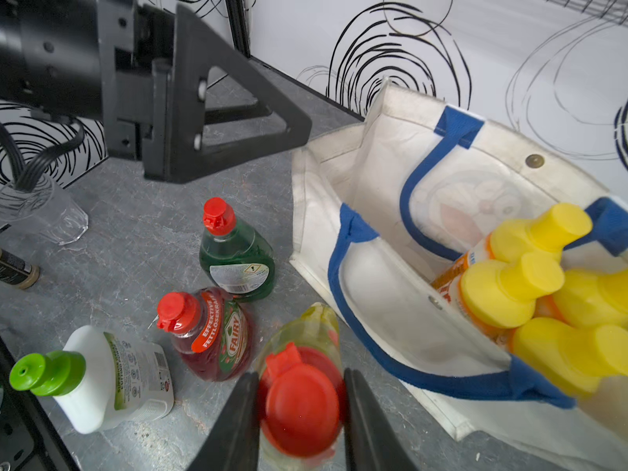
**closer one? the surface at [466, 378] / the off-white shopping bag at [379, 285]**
The surface at [466, 378] is nearer.

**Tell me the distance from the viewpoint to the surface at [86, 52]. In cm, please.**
That's 11.6 cm.

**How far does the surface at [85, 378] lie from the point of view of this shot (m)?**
The surface at [85, 378] sits about 0.208 m away.

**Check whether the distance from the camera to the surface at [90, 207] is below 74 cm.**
yes

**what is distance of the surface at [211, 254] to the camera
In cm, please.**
It's roughly 27.4 cm from the lens.

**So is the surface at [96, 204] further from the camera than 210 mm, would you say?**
yes

